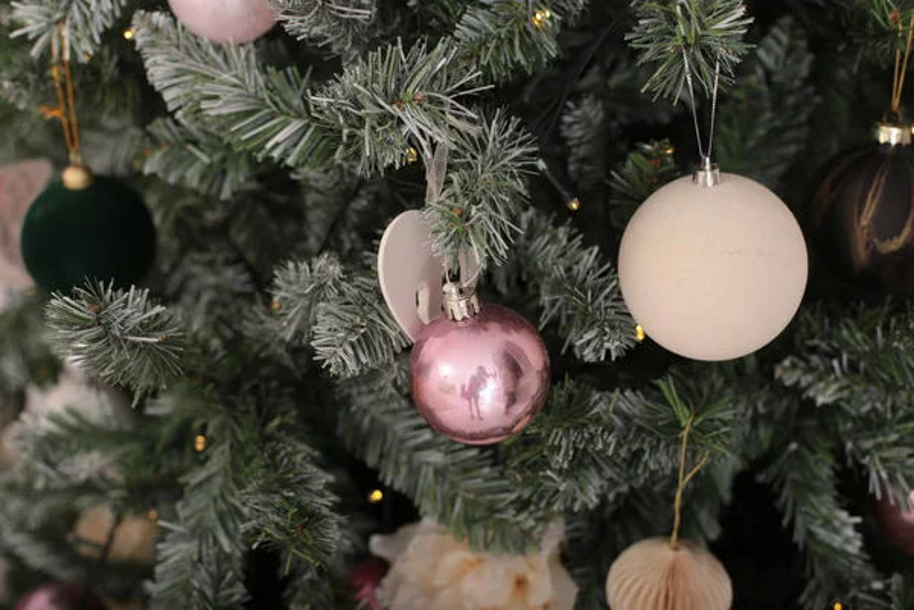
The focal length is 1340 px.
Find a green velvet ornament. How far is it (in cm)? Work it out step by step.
Position in the image: (87, 237)
Opposite edges: (22, 243), (154, 229)
Size in the image = sqrt((154 - 22)^2 + (243 - 229)^2) = 133 px
True size ≈ 6.6 cm
Depth = focal length * true size / size in the image = 1340 * 6.6 / 133 = 66.5 cm
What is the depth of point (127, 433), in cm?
72.5
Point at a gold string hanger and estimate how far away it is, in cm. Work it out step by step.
Position in the image: (67, 110)
Opposite edges: (58, 25), (78, 189)
Size in the image = sqrt((78 - 58)^2 + (189 - 25)^2) = 165 px
True size ≈ 8.4 cm
Depth = focal length * true size / size in the image = 1340 * 8.4 / 165 = 68.2 cm
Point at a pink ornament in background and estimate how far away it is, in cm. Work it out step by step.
Position in the image: (479, 371)
Opposite edges: (453, 284), (497, 441)
Size in the image = sqrt((497 - 453)^2 + (441 - 284)^2) = 163 px
True size ≈ 6.6 cm
Depth = focal length * true size / size in the image = 1340 * 6.6 / 163 = 54.3 cm
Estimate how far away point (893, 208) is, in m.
0.583
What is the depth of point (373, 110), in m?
0.504
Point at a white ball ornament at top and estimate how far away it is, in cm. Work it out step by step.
Position in the image: (713, 266)
Opposite edges: (628, 307), (798, 224)
Size in the image = sqrt((798 - 628)^2 + (307 - 224)^2) = 189 px
True size ≈ 7.5 cm
Depth = focal length * true size / size in the image = 1340 * 7.5 / 189 = 53.2 cm
